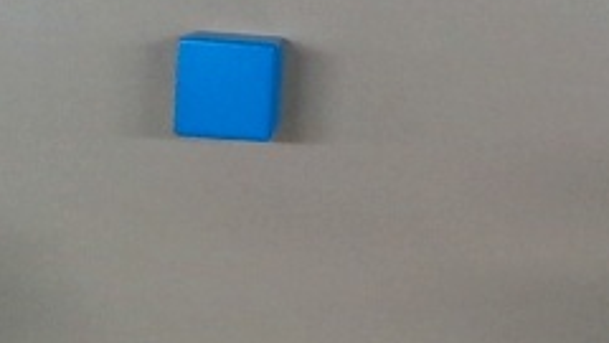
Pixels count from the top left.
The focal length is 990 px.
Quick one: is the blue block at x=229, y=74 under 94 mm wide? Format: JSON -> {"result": true}
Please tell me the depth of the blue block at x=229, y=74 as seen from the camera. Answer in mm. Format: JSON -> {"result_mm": 491}
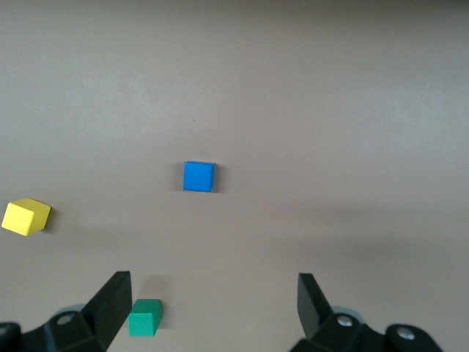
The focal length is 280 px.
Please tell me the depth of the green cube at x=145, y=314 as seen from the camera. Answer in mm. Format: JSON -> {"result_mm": 534}
